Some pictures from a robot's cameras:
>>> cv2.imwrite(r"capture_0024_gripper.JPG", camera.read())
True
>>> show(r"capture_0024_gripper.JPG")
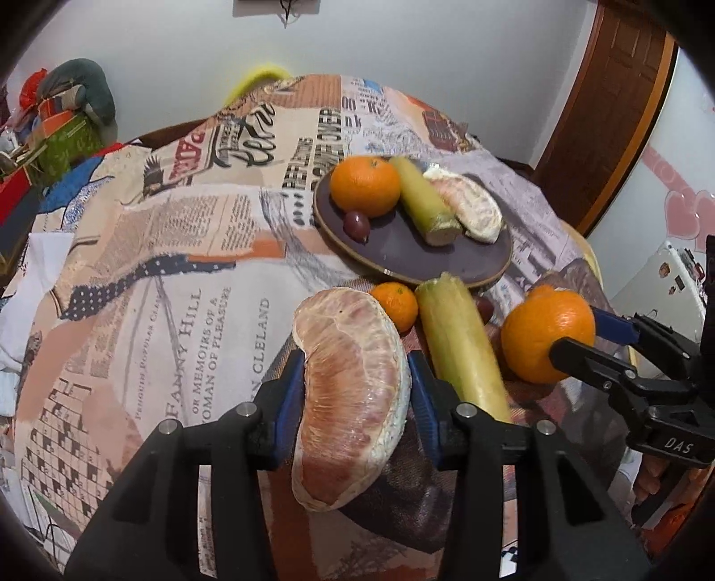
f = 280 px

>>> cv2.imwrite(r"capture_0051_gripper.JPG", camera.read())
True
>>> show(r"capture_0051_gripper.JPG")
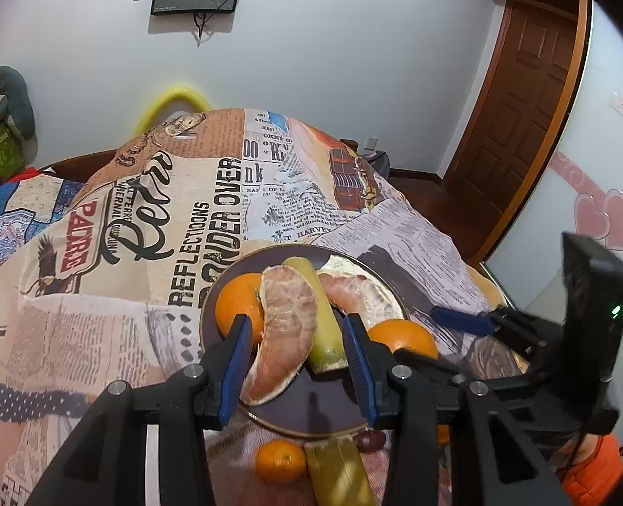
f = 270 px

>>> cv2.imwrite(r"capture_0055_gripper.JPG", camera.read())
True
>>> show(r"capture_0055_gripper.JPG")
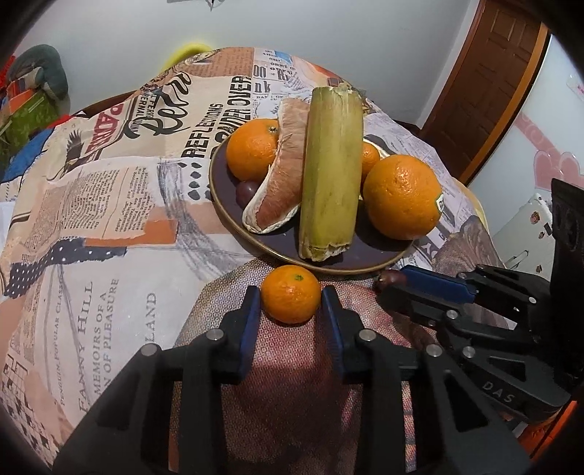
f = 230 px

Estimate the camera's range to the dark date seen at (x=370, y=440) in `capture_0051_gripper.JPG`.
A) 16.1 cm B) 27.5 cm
A)
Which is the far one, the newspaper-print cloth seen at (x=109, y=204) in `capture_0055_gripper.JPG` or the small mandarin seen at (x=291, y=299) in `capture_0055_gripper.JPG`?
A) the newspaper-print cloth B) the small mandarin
A)
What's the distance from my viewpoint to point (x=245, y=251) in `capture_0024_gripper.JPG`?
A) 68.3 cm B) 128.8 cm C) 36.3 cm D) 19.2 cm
D)
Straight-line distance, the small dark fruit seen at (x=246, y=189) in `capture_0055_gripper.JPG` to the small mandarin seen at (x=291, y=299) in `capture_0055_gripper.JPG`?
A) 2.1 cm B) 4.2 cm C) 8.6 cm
C)
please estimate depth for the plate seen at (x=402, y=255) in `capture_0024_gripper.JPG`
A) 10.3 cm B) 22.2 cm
B)
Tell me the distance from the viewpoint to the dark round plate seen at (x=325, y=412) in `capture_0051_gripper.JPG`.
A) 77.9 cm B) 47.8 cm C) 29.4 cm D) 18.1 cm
D)
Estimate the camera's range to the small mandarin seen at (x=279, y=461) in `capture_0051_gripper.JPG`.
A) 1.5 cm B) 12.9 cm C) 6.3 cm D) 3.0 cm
B)
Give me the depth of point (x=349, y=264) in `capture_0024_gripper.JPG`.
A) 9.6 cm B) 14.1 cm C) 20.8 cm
C)
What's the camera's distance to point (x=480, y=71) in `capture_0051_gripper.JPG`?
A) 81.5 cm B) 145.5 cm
B)
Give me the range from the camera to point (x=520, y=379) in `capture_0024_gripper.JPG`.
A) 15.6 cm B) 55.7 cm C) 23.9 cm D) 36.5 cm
A)
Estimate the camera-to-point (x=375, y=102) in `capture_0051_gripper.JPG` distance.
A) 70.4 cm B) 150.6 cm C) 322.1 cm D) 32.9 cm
B)
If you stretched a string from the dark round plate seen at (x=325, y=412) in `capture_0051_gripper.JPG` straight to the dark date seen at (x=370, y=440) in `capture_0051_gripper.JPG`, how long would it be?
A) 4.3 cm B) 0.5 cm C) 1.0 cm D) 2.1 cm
A)
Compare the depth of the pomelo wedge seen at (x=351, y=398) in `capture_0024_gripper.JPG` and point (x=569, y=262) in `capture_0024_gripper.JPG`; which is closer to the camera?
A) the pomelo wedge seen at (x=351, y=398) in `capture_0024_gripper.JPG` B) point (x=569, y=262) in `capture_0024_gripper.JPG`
A)
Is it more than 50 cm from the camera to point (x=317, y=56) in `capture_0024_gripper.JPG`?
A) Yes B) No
A)
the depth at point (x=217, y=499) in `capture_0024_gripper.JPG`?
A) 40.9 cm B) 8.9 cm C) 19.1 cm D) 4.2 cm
D)
